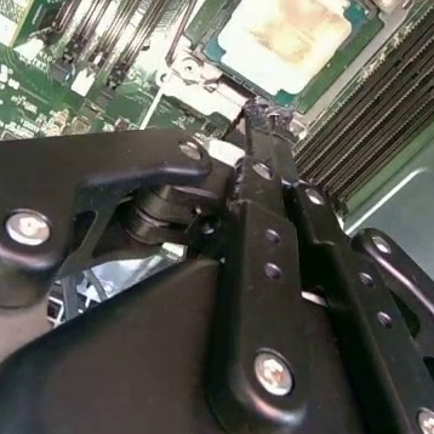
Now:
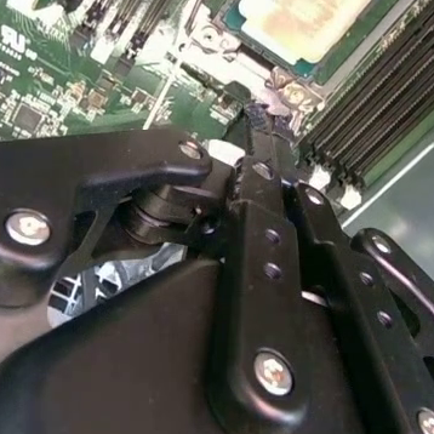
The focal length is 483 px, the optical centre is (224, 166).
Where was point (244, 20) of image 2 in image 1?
[223, 51]
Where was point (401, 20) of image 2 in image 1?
[381, 51]
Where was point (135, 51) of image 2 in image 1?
[116, 82]
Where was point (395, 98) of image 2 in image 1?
[377, 127]
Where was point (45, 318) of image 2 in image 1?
on the gripper
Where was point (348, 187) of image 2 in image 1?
hidden
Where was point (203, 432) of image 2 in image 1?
on the gripper
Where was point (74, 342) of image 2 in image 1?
on the gripper
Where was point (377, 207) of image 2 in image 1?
hidden
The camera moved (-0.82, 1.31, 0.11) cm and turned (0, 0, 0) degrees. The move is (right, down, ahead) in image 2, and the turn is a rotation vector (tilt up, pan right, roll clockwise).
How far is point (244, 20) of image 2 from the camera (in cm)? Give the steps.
Same point in image 1: (223, 51)
Lens distortion: small
With the camera's turn undone = (223, 51) rotated by (0, 0, 0) degrees = (223, 51)
Parallax in y = 51 - 20 = 31 px
Pixels from centre = 51 - 166 = -115 px
Depth = (focal length * move down - pixels from centre * move ahead) / parallax = (483 * 1.31 - (-115) * 0.11) / 31 = (632.73 - (-12.65)) / 31 = 645.38 / 31 = 20.8 cm
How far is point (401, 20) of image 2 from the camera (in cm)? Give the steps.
Same point in image 1: (381, 51)
Lens distortion: small
With the camera's turn undone = (381, 51) rotated by (0, 0, 0) degrees = (381, 51)
Parallax in y = 51 - 20 = 31 px
Pixels from centre = 51 - 166 = -115 px
Depth = (focal length * move down - pixels from centre * move ahead) / parallax = (483 * 1.31 - (-115) * 0.11) / 31 = (632.73 - (-12.65)) / 31 = 645.38 / 31 = 20.8 cm
